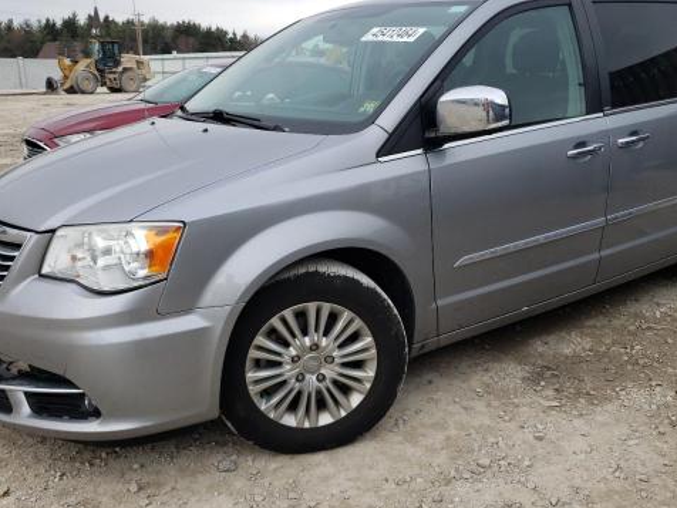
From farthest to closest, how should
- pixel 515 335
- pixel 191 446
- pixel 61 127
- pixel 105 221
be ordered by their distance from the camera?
pixel 61 127 → pixel 515 335 → pixel 191 446 → pixel 105 221

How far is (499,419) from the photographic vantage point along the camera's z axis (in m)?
3.25

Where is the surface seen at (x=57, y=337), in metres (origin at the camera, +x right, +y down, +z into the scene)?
(-0.93, 0.28, 2.53)

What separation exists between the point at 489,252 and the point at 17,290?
192cm

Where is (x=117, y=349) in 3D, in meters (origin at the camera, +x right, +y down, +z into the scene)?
(-0.73, 0.31, 2.49)

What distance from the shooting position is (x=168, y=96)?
28.0 feet

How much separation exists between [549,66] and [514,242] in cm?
89

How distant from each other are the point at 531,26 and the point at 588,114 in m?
0.51

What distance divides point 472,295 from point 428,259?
0.36 meters

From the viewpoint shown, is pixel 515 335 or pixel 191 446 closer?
pixel 191 446

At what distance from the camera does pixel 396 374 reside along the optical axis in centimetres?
306

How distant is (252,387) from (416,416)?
85 centimetres

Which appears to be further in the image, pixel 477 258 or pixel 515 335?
pixel 515 335

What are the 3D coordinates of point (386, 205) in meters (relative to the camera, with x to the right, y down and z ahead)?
(0.19, -0.19, 2.95)

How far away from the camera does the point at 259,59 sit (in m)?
4.10

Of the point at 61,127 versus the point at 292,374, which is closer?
the point at 292,374

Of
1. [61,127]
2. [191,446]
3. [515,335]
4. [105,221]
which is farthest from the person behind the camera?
[61,127]

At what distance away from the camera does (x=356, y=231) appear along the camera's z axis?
2863 mm

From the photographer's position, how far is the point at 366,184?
115 inches

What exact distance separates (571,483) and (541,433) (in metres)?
0.37

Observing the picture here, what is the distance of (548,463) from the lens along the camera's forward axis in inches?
114

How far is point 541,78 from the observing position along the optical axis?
3558mm

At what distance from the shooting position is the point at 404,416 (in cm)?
328
